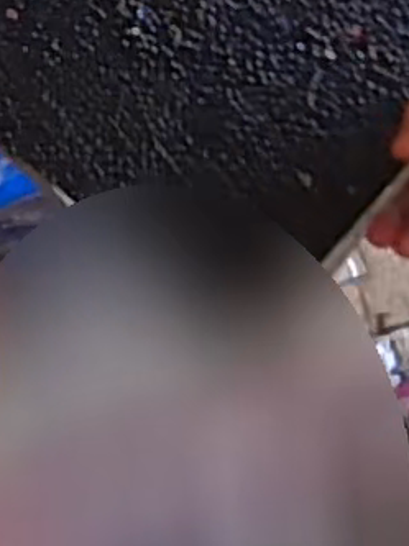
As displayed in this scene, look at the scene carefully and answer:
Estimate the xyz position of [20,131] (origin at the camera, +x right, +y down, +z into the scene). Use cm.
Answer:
(-7.6, -5.8, 42.7)

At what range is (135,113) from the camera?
0.428 meters

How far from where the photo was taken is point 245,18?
0.429 meters

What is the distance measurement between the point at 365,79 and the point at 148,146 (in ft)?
0.310

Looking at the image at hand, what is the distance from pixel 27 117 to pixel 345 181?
135mm

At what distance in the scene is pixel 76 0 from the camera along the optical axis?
42.6cm

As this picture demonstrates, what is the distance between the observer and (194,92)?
0.428 m

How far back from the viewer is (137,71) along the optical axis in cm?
42.7

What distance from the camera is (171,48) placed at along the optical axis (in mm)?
428

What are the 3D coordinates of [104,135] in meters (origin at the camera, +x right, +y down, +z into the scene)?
(-0.041, -0.057, 0.428)

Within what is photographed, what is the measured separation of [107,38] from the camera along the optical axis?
1.400ft

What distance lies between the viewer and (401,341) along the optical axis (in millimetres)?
1357

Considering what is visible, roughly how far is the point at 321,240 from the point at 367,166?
0.036 metres

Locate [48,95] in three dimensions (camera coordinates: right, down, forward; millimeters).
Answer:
(-65, -73, 426)

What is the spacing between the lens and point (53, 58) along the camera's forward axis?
425 mm
